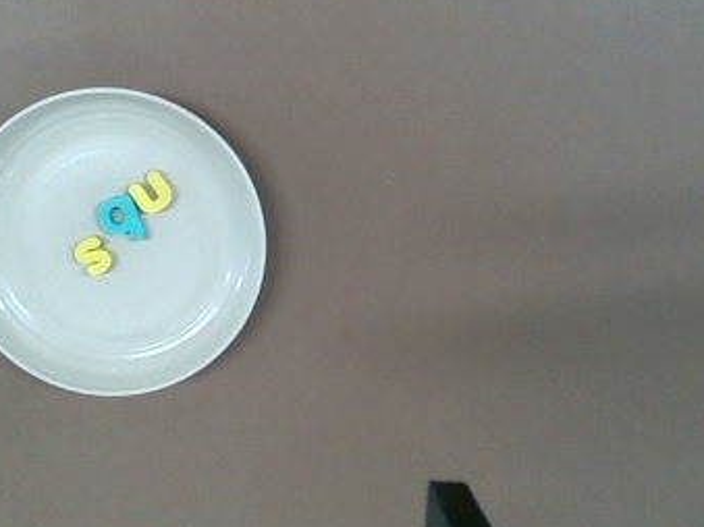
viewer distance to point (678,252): 55.8 centimetres
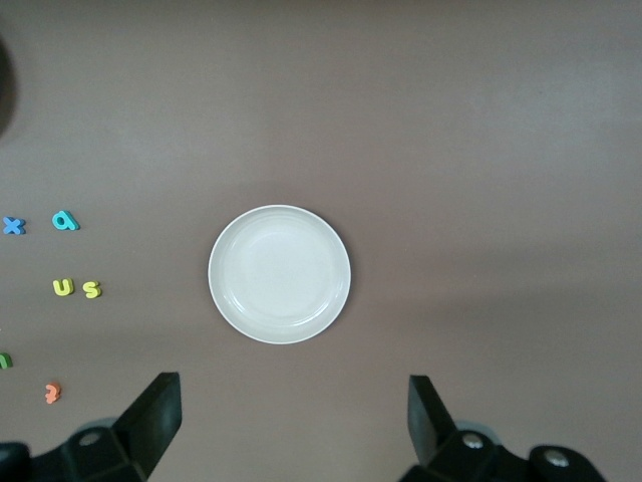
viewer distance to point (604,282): 55.6 centimetres
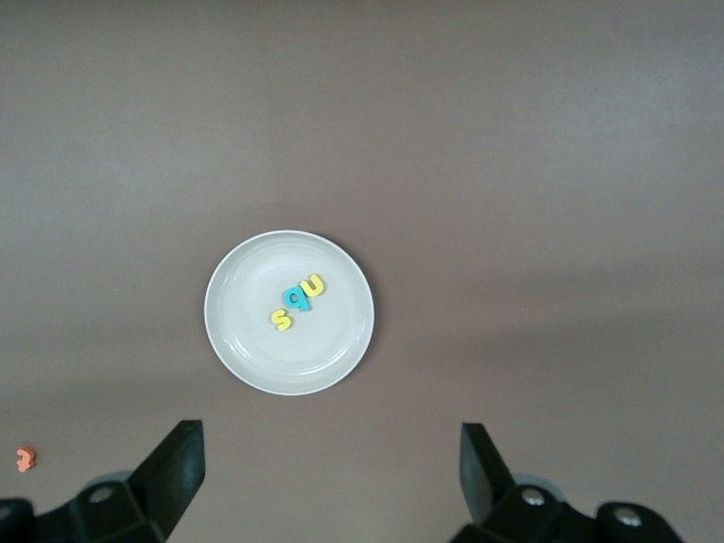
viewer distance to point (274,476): 57.2 centimetres
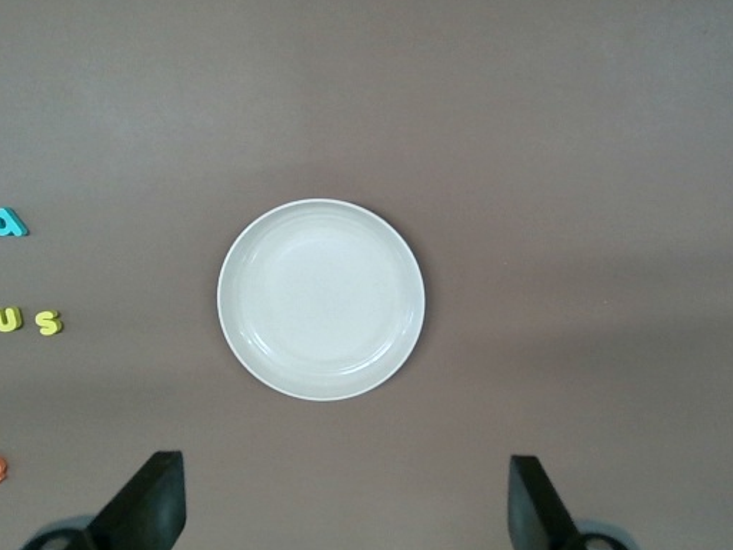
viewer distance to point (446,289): 54.6 centimetres
